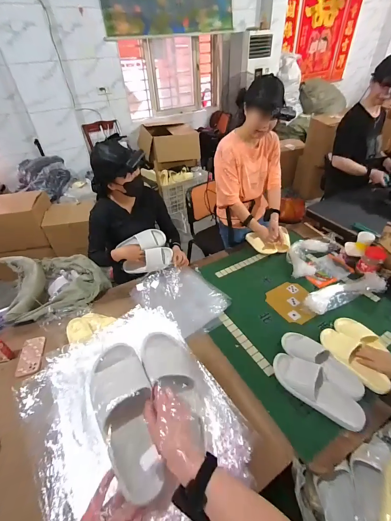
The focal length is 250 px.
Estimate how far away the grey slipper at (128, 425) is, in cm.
48.9
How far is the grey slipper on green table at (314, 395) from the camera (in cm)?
82.2
